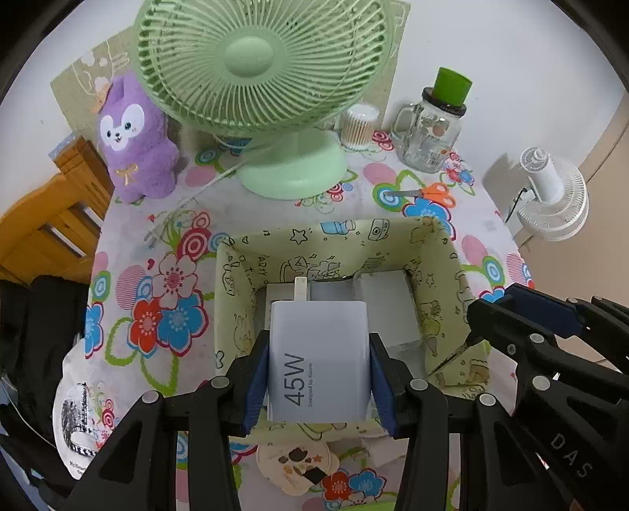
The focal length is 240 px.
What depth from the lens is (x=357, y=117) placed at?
0.313 metres

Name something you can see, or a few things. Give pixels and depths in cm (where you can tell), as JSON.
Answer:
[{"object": "pale green fabric basket", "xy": [338, 240], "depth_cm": 19.4}, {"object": "wooden chair", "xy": [43, 228]}, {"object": "purple plush toy", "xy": [136, 138], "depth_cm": 22.2}]

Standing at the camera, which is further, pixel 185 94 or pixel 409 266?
pixel 409 266

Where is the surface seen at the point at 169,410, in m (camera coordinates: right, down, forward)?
(-0.052, 0.048, 0.063)

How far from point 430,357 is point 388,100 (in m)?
0.435

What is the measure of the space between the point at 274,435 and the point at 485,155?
79.1cm

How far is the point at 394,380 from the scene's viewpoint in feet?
0.262

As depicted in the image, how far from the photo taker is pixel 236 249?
0.609 feet

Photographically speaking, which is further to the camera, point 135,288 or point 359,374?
point 135,288

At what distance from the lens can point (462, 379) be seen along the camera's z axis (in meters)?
0.158

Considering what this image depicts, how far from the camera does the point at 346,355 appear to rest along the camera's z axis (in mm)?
98

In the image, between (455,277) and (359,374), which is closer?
(359,374)

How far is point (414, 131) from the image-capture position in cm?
30.4

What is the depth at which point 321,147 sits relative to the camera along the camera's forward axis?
0.339 meters

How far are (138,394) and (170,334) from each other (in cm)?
9.1

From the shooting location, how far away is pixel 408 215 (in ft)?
1.042

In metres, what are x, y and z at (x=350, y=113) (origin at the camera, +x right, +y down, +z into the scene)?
(0.052, -0.252, 0.314)

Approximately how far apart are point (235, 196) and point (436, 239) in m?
0.268
